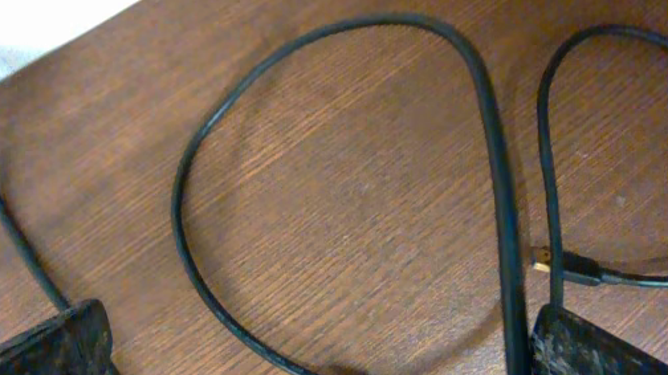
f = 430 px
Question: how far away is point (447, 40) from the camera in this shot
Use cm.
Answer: around 26.8cm

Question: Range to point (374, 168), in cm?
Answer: around 24.5cm

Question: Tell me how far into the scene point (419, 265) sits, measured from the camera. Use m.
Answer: around 0.231m

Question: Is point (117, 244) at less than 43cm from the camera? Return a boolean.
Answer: true

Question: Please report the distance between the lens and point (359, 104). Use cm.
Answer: around 25.6cm

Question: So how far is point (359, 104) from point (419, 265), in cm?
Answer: around 9.9cm

